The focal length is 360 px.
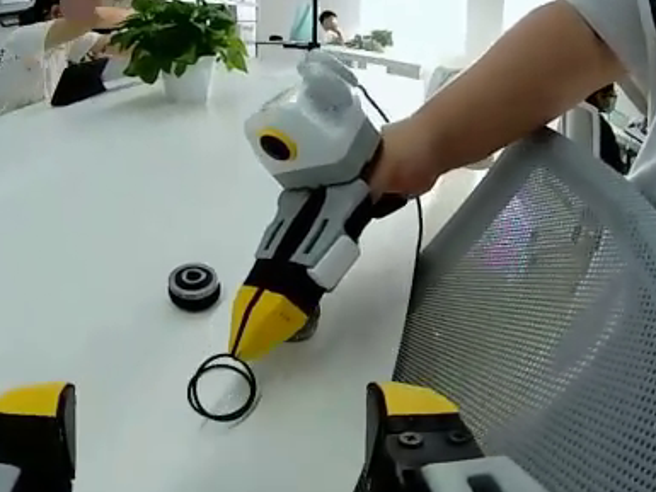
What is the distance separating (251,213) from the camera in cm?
40.8

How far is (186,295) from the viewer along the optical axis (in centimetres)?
26.1

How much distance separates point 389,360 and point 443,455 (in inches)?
7.70

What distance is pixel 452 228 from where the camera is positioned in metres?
0.373

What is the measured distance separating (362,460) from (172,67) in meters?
0.878

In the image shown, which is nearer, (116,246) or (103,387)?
(103,387)

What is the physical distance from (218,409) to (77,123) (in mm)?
782

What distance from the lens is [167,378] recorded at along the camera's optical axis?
217 mm

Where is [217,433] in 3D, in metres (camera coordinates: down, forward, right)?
(0.118, 0.195, -0.062)

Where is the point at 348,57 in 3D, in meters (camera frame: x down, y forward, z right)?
(-1.580, 2.772, 0.246)

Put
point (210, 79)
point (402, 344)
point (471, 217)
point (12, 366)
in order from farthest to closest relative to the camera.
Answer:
point (210, 79) > point (471, 217) > point (402, 344) > point (12, 366)

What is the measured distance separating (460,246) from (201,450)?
0.297 metres

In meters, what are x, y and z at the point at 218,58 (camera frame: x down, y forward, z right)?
(-0.525, 0.874, -0.282)

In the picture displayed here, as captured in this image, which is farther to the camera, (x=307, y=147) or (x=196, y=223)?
(x=196, y=223)

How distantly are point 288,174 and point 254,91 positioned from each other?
34.69 inches

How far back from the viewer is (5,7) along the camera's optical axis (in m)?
1.045

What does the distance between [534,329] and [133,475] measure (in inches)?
10.56

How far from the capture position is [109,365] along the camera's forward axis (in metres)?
0.213

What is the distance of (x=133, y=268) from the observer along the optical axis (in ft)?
0.986

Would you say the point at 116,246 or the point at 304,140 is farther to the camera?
the point at 116,246

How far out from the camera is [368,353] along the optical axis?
0.886 ft

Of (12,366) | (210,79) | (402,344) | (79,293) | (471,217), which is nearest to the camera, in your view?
(12,366)

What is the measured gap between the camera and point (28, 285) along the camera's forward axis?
9.84 inches
